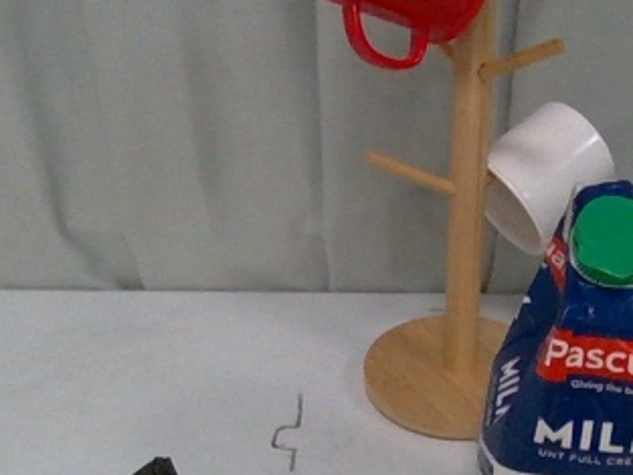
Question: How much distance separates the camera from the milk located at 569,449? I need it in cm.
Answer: Approximately 28.3 cm.

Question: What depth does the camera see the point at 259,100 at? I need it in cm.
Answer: Approximately 55.1 cm.

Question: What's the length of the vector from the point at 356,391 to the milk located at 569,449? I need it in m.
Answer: Approximately 0.256 m.

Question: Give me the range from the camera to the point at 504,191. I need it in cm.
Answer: Approximately 46.8 cm.

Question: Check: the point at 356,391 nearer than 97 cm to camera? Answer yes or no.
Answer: Yes.

